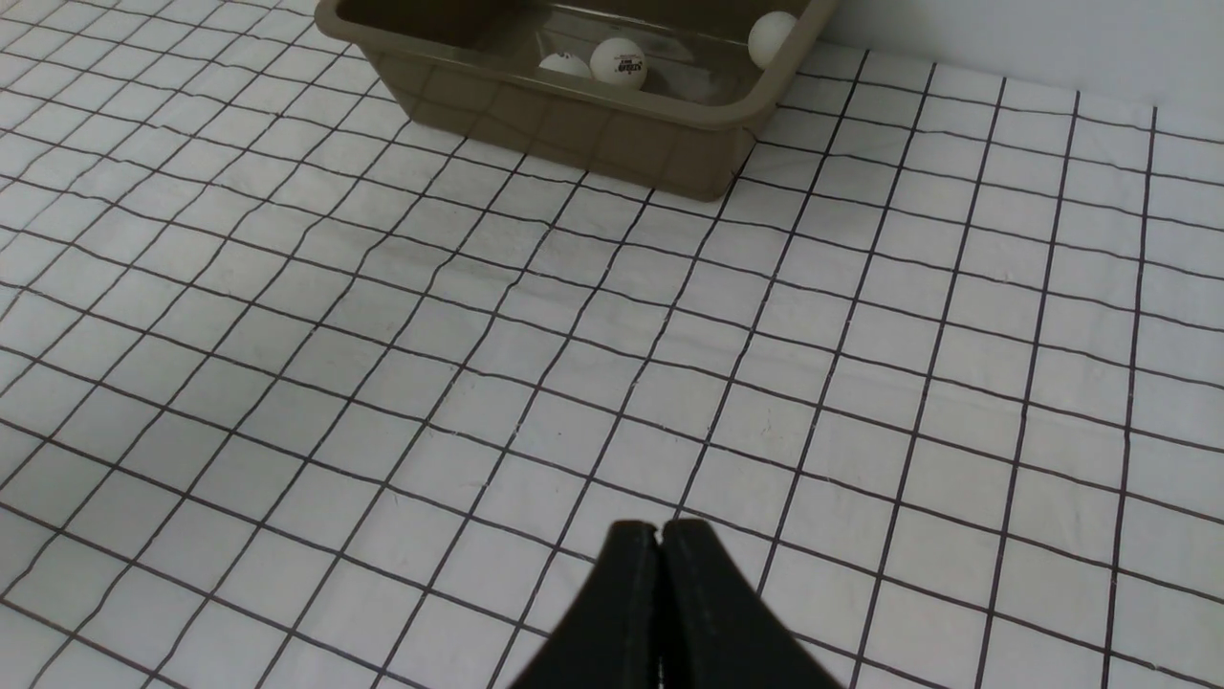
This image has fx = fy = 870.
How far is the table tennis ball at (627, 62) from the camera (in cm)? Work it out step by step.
Real size ≈ 3.9 cm
Edges: (592, 55), (647, 67)
Apparent size = sqrt((647 - 592)^2 + (67 - 55)^2) = 56 px
Distance from the camera = focal length * real size / apparent size = 870 * 3.9 / 56 = 60.6 cm
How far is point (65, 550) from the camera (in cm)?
44.0
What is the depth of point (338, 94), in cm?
67.0
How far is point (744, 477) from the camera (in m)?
0.431
